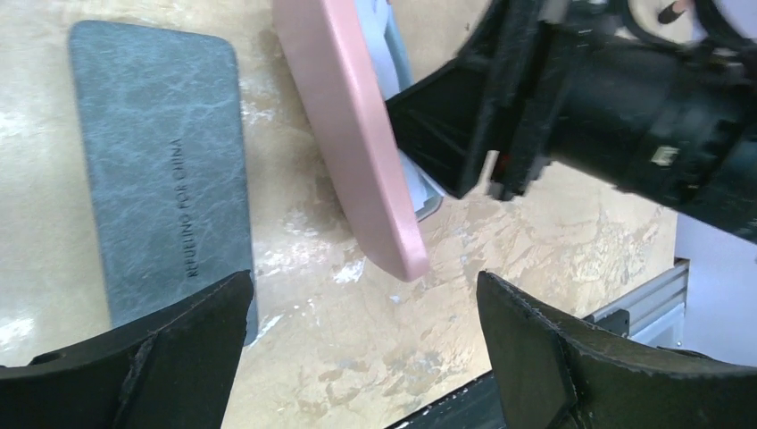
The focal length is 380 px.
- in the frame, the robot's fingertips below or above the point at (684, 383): above
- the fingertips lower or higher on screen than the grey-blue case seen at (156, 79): lower
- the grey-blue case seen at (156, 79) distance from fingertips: 5.0 inches
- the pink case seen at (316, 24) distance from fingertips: 4.4 inches
